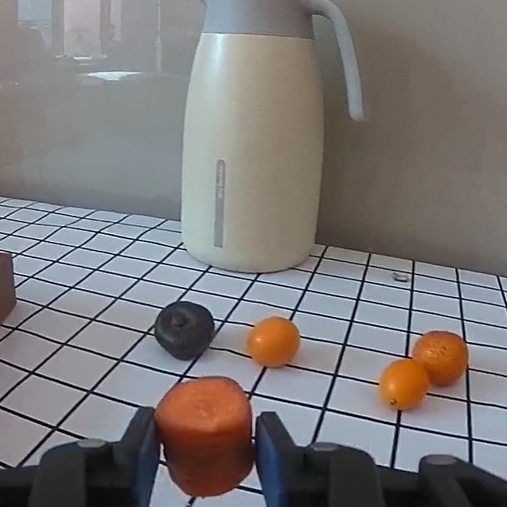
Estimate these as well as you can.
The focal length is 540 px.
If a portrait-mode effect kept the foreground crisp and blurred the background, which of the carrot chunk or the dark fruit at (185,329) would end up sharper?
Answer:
The carrot chunk
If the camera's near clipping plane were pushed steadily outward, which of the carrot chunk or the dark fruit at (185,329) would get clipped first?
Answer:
The carrot chunk
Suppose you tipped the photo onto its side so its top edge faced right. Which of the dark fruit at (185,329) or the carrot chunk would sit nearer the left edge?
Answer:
The carrot chunk
